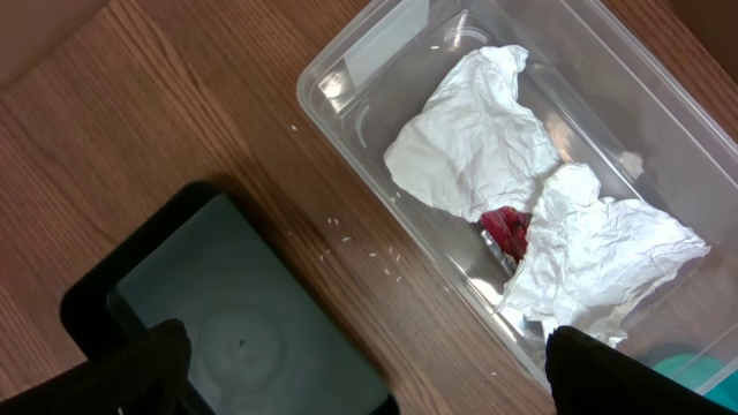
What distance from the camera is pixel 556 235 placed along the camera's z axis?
0.294 m

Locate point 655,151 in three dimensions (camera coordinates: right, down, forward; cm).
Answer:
(22.7, -4.6, 29.6)

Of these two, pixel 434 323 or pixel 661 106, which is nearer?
pixel 661 106

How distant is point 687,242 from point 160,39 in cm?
51.0

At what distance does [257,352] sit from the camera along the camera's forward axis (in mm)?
352

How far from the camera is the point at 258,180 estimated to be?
1.166 ft

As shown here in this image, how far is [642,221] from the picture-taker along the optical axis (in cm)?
31.4

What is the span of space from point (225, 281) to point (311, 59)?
22.6cm

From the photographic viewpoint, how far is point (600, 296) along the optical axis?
0.323 metres

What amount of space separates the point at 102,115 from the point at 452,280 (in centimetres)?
37.6

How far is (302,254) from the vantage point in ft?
1.155

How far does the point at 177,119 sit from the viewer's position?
14.25 inches

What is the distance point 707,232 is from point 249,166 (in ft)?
1.304

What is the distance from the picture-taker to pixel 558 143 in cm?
33.2

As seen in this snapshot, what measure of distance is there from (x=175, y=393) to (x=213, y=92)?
330 mm

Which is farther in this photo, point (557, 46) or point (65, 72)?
point (65, 72)

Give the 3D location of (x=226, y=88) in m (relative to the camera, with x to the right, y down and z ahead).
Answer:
(-0.139, -0.116, 0.359)

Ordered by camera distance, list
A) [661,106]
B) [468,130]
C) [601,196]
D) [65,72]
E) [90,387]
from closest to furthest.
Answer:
[90,387]
[661,106]
[468,130]
[601,196]
[65,72]

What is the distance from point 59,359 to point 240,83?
32.5 cm

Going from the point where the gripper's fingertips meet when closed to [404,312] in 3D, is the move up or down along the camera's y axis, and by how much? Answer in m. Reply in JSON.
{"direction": "down", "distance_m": 0.062}

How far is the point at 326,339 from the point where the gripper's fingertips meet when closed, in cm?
27.0

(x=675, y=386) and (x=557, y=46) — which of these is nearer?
(x=675, y=386)

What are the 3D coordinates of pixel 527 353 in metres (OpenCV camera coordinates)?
(0.141, 0.130, 0.335)

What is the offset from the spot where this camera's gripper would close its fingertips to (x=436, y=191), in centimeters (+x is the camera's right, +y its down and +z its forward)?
(5.7, -4.8, 22.6)

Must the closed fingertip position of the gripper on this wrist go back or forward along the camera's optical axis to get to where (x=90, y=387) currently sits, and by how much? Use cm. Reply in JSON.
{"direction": "back", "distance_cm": 3.3}

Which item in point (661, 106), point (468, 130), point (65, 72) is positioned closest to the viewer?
point (661, 106)

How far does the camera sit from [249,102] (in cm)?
35.7
